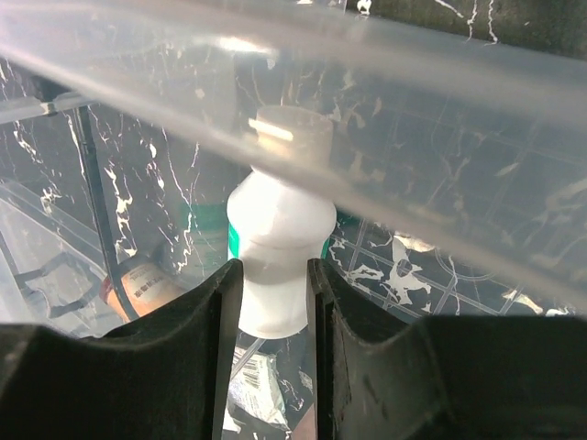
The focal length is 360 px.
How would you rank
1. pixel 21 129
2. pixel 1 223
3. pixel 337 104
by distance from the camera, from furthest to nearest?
pixel 1 223
pixel 21 129
pixel 337 104

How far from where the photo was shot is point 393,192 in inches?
5.89

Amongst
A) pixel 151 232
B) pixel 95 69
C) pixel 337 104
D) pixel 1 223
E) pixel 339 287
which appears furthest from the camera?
pixel 1 223

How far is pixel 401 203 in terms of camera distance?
0.150m

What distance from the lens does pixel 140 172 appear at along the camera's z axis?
0.245 m

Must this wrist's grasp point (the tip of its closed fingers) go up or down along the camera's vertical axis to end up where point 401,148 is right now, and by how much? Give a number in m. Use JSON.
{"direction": "up", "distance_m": 0.045}

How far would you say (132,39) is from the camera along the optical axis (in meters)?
0.193

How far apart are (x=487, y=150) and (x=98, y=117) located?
0.776 ft

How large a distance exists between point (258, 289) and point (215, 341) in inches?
1.52

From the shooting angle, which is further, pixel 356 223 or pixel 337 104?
pixel 356 223

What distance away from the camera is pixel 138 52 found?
7.67 inches

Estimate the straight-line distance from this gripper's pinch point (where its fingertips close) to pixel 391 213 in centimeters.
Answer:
5.4

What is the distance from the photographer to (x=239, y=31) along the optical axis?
0.511ft

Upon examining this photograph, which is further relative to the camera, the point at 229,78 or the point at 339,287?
the point at 229,78

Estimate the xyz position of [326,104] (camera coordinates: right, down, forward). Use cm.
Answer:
(1.3, -4.8, 14.7)

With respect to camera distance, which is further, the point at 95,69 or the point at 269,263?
the point at 95,69

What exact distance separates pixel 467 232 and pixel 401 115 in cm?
5.3

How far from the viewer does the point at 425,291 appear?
164 mm

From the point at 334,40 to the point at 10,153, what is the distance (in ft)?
1.193

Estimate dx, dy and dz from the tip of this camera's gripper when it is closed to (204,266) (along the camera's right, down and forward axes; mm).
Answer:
(-54, 13, 104)

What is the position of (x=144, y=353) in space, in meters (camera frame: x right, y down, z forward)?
(-0.024, 0.021, 0.058)

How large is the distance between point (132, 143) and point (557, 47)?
0.225m

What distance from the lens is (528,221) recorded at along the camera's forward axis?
127 mm

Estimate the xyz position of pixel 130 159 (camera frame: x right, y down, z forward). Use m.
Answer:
(-0.111, -0.044, 0.244)

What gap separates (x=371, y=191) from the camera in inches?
6.06

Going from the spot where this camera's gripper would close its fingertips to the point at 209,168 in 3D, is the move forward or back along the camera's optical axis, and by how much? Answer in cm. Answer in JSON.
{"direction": "forward", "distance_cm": 5.6}
